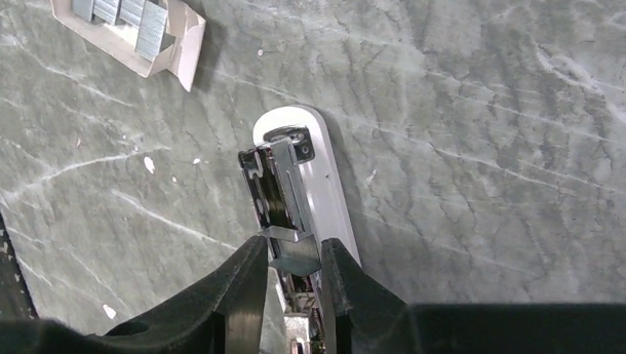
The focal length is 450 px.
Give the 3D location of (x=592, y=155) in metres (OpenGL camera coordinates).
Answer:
(0.087, 0.007, -0.138)

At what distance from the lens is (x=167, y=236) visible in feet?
0.730

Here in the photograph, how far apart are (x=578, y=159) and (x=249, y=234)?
0.132 m

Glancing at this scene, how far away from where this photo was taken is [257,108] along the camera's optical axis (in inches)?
7.13

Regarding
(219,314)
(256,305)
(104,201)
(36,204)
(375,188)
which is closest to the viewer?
(219,314)

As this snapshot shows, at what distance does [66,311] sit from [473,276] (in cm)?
25.1

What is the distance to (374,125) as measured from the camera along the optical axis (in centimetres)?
16.4

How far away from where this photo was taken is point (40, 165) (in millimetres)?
247

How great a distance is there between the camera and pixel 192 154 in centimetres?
20.1

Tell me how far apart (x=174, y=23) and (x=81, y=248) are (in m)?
0.149

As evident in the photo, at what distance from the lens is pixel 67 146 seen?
23.3 centimetres

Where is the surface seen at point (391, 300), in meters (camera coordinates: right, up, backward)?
(0.016, -0.025, -0.089)

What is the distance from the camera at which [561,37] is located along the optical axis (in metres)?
0.133

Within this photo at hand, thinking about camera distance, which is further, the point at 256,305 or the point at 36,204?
the point at 36,204

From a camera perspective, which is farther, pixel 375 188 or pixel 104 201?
pixel 104 201

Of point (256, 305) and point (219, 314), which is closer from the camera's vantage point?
point (219, 314)

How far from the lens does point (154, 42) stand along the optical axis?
18.2 centimetres

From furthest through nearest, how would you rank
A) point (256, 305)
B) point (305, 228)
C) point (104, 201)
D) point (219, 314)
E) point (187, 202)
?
point (104, 201), point (187, 202), point (305, 228), point (256, 305), point (219, 314)

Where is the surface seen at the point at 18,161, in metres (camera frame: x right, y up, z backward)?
(-0.169, 0.009, -0.254)

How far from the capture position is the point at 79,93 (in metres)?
0.218

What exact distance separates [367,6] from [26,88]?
0.188 meters

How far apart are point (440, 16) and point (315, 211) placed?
79mm

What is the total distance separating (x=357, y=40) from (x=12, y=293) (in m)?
0.290
